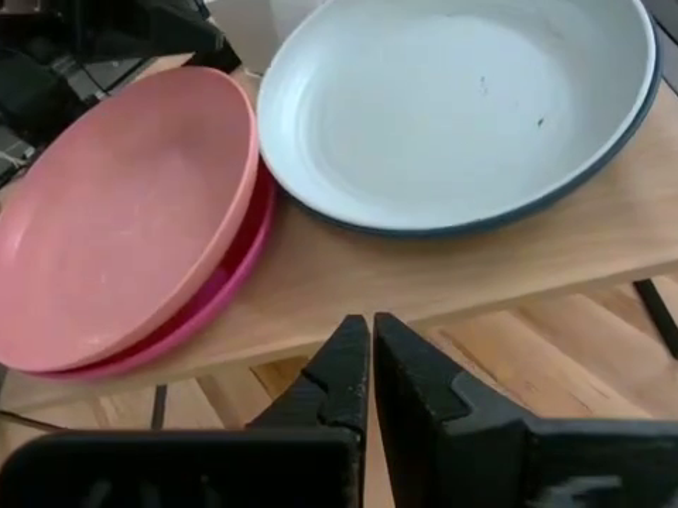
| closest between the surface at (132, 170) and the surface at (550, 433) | surface at (550, 433) |
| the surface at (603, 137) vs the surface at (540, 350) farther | surface at (540, 350) |
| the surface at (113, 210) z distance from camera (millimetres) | 306 |
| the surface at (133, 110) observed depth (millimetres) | 306 |
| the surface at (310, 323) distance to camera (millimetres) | 227 |
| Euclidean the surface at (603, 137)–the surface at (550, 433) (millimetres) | 183 |
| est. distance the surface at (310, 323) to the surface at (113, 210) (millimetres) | 172 |
